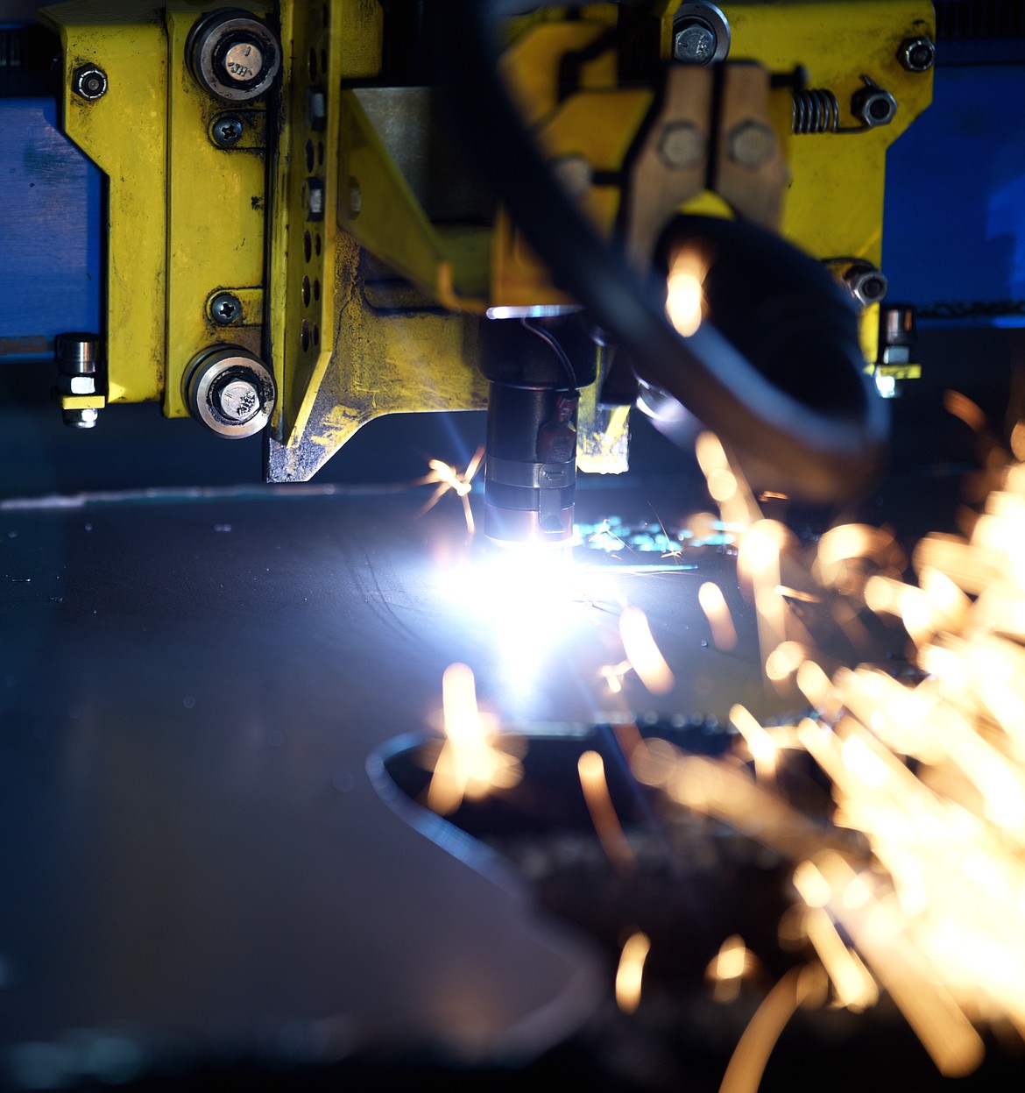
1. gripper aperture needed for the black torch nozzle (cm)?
4 centimetres
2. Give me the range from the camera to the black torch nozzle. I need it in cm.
105 centimetres
